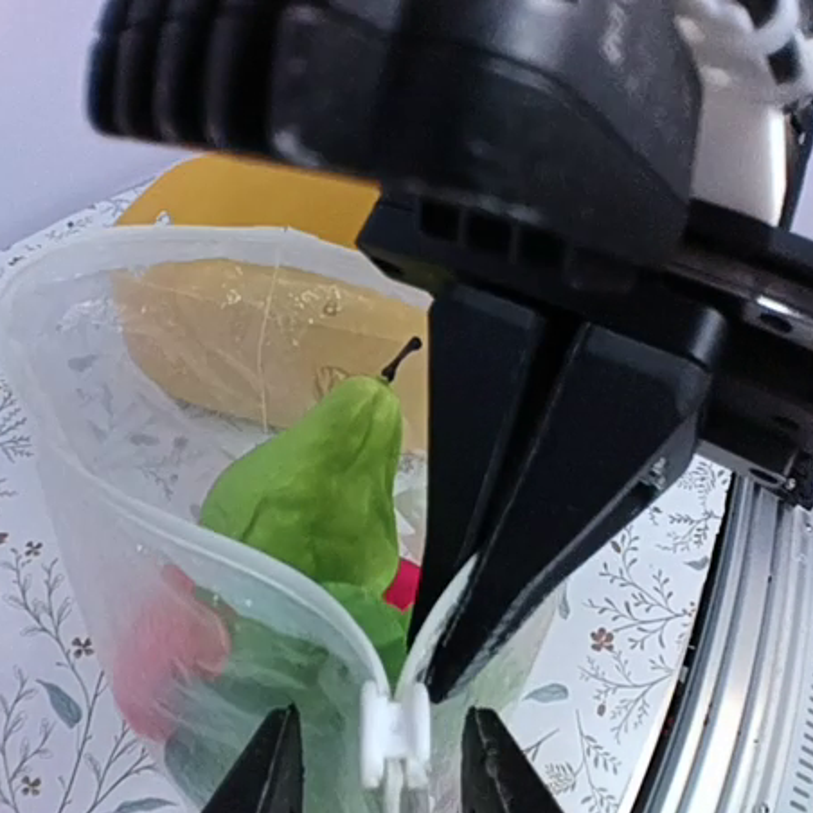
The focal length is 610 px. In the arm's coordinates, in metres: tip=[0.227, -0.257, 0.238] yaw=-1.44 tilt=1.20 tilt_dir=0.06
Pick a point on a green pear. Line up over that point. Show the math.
Green pear: pixel (308, 499)
Where the gripper would land: (383, 734)
Error right in the picture ~ -0.014 m
Error up in the picture ~ 0.078 m
Picture right, in the arm's axes = (cos(yaw), sin(yaw)) = (cos(-1.44), sin(-1.44)) = (0.130, -0.991)
Picture up, in the arm's axes = (-sin(yaw), cos(yaw)) = (0.991, 0.130)
Move = error right * picture right + error up * picture up = -0.014 * (0.130, -0.991) + 0.078 * (0.991, 0.130) = (0.075, 0.024) m
New position = tip + move = (0.227, -0.257) + (0.075, 0.024) = (0.302, -0.233) m
Length of the move = sqrt(0.075**2 + 0.024**2) = 0.079 m
Lined up before the move (within 0.02 m)? 0.079 >= 0.02, so no
